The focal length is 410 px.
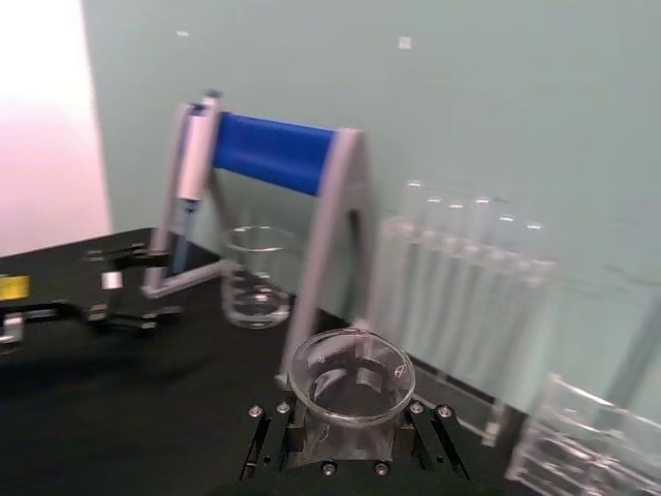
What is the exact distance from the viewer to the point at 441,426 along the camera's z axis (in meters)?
0.139

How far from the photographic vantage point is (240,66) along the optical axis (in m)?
0.596

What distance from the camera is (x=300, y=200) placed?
590 millimetres

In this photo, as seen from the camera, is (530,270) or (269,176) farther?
(269,176)

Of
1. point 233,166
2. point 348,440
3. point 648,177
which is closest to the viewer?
point 348,440

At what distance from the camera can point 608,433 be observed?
14.70 inches

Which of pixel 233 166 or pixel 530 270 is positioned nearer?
pixel 530 270

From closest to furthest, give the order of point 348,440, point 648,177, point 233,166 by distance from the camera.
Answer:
point 348,440 < point 648,177 < point 233,166

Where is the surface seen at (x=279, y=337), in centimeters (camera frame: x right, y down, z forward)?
(-6.3, 11.5, 52.7)

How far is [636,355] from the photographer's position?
355 mm

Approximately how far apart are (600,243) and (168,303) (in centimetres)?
52.8

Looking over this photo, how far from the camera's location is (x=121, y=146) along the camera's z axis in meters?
0.915

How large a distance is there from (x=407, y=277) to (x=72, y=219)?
35.26 inches

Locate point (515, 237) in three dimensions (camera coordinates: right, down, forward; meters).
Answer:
(0.165, -0.010, 0.356)

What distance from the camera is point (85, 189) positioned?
3.258 ft

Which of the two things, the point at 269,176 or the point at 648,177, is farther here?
the point at 269,176

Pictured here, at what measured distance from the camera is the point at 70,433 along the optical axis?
368mm

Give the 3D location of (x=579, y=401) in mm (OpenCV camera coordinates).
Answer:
(241, 147, 385)

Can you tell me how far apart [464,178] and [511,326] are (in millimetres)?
161

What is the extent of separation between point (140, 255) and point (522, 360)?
0.411 meters

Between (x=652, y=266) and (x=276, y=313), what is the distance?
1.338 feet

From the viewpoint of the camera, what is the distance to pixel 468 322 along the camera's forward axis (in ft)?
1.469

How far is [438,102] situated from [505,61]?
0.072 metres
